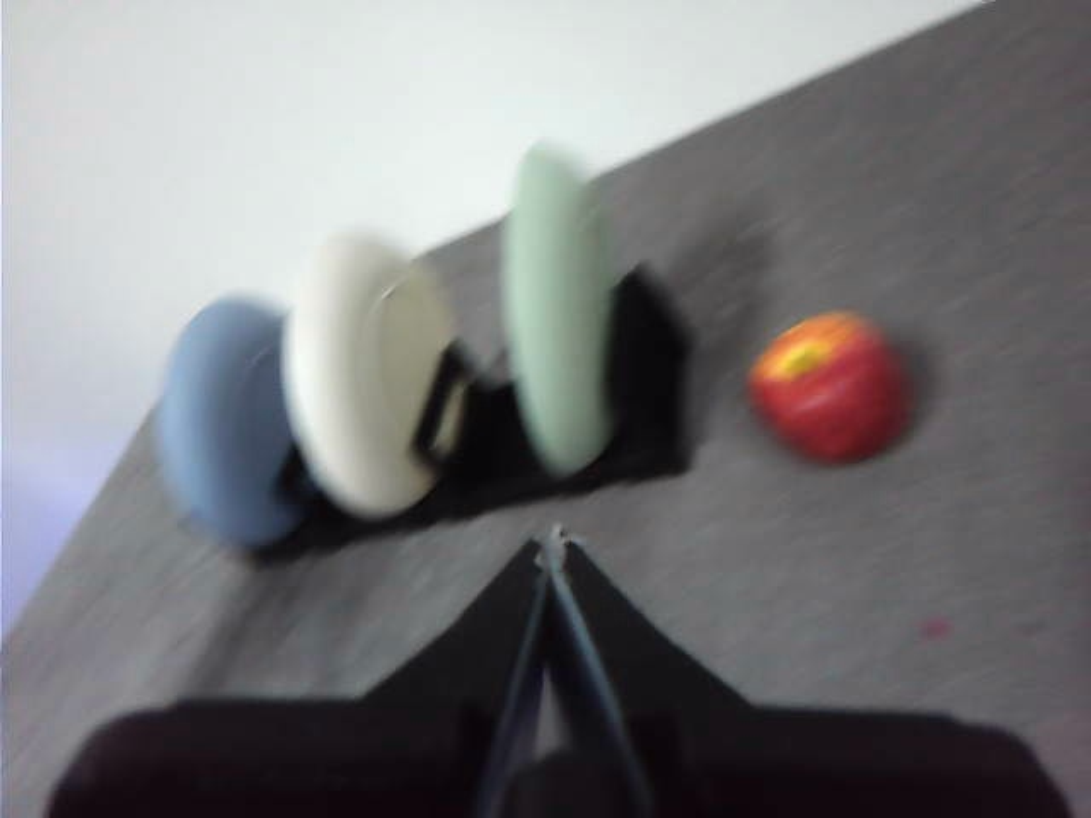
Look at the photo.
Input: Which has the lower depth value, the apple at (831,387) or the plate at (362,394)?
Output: apple
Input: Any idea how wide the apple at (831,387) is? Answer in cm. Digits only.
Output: 7.1
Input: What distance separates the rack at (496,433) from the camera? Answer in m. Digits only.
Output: 0.577
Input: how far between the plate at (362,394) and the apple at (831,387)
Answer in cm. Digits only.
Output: 27.0
